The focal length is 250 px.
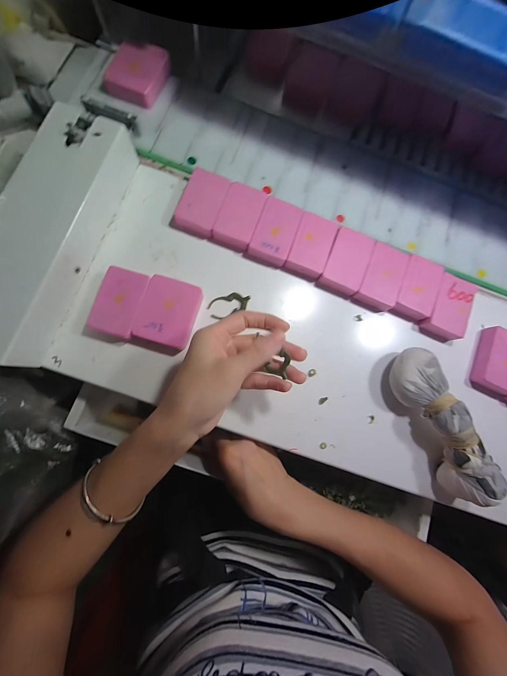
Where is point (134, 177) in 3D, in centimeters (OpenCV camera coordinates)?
(-14.0, -18.9, 28.9)

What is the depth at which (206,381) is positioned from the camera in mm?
175

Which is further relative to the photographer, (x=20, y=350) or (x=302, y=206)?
(x=302, y=206)

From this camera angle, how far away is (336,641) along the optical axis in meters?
0.181

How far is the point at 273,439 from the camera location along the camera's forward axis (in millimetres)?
259

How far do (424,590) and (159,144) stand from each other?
54.0 centimetres

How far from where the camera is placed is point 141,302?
248 mm

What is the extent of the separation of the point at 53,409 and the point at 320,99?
1.755 ft

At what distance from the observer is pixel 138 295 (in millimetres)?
249

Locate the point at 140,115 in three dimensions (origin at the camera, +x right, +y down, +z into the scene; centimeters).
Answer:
(-13.3, -26.2, 28.9)

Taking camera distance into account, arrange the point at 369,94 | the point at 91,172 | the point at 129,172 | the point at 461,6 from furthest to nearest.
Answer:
the point at 369,94 > the point at 129,172 > the point at 91,172 > the point at 461,6

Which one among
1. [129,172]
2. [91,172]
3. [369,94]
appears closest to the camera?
[91,172]

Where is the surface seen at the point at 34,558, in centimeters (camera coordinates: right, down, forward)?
(-17.1, 17.2, 19.2)

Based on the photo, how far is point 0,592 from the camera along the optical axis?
19.3cm

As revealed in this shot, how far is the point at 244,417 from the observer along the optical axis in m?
0.257

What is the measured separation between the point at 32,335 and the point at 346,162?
402 millimetres

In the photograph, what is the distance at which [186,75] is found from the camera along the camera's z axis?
310mm

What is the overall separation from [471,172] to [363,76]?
0.639 ft

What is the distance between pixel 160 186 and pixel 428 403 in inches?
15.08

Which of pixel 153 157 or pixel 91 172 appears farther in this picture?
pixel 153 157

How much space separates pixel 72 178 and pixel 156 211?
79 mm

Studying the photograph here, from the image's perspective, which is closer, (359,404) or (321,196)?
(359,404)

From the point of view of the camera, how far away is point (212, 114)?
0.999 feet
